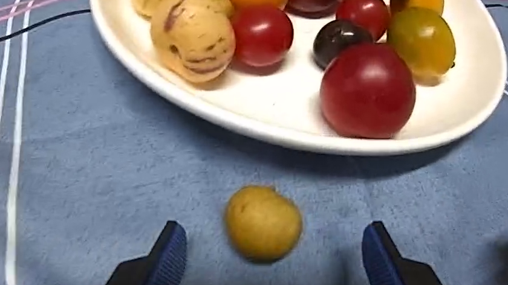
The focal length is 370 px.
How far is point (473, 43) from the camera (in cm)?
21.5
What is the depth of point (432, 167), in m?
0.17
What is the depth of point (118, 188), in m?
0.14
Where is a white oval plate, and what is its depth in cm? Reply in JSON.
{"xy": [479, 111], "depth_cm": 16.0}
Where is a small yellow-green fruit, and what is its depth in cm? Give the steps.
Location: (263, 224)
Edges: (228, 202), (294, 247)
Size in the image = sqrt((294 - 228)^2 + (247 - 202)^2) = 80 px
Actual size ≈ 2.8 cm
Depth = focal length * actual size / size in the image = 370 * 2.8 / 80 = 12.9 cm
